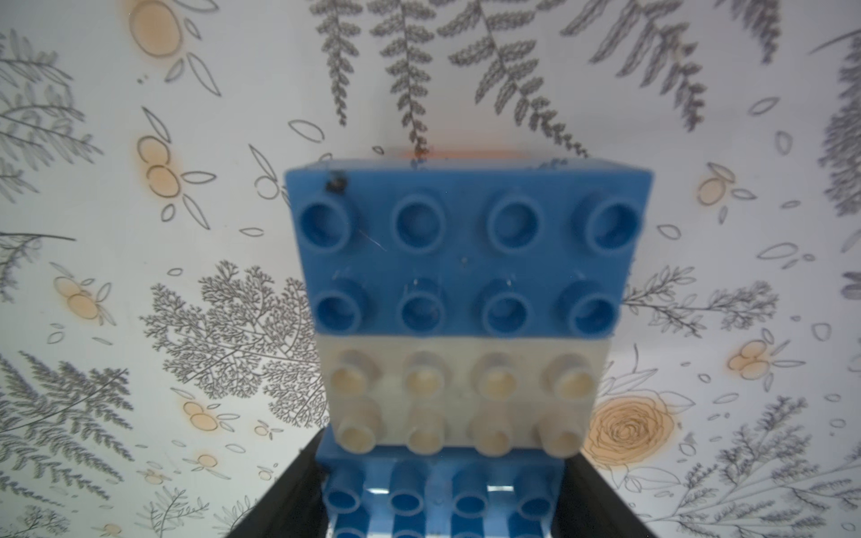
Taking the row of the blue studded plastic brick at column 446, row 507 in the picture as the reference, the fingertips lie above it.
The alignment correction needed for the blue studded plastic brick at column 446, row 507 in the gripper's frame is 0.3 centimeters right and 0.2 centimeters down.
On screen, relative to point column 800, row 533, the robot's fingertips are higher.
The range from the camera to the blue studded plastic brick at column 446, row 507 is 8.1 centimeters.
